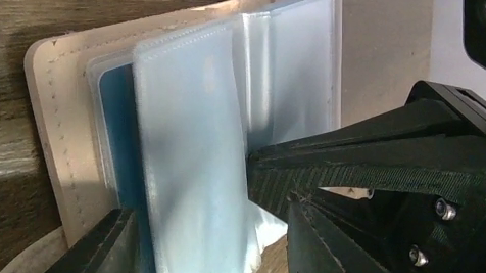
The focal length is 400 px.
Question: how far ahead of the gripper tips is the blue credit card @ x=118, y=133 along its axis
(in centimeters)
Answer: 0.7 centimeters.

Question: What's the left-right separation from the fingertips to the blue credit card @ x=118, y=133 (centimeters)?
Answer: 2.2 centimeters left.

